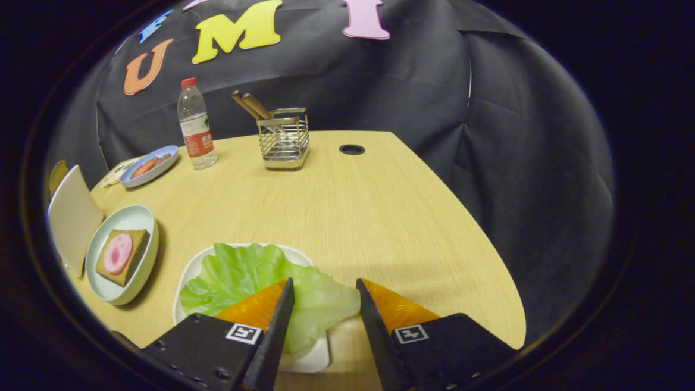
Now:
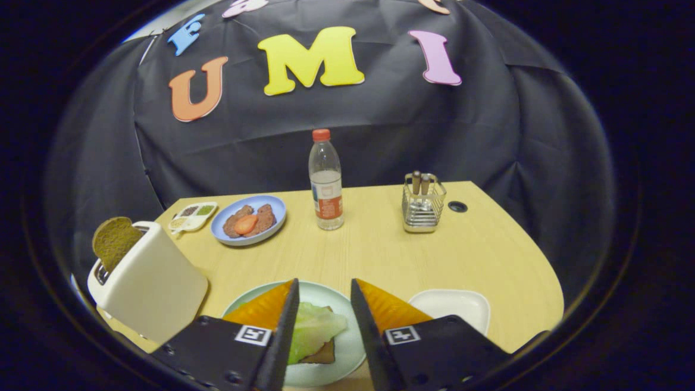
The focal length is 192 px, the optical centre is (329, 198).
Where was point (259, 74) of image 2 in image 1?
[191, 48]
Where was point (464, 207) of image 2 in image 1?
[361, 151]
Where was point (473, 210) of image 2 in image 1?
[372, 153]
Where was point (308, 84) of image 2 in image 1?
[228, 50]
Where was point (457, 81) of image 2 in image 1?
[384, 36]
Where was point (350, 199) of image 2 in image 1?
[239, 146]
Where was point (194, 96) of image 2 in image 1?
[140, 73]
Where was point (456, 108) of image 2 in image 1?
[385, 64]
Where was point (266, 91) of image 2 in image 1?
[193, 60]
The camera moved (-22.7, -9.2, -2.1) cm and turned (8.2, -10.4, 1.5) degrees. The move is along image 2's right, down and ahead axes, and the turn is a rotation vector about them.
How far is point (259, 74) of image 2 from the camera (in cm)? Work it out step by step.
In image 1: (191, 48)
Lens distortion: too large to triangulate
Depth: about 52.8 cm
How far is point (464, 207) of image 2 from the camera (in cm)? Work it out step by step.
In image 1: (361, 151)
Lens distortion: too large to triangulate
Depth: about 42.4 cm
